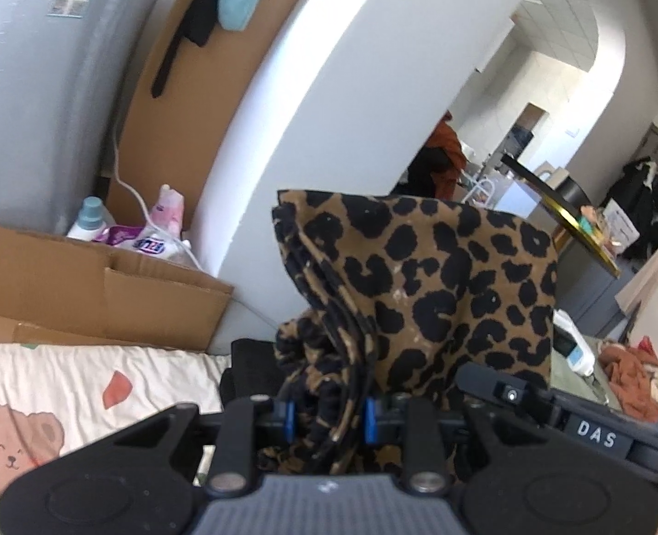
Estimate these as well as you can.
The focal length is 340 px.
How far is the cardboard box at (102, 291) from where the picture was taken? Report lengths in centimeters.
56.5 cm.
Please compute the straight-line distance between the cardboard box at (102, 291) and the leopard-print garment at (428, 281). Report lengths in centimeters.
62.9 cm.
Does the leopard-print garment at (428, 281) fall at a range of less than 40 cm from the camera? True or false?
True.
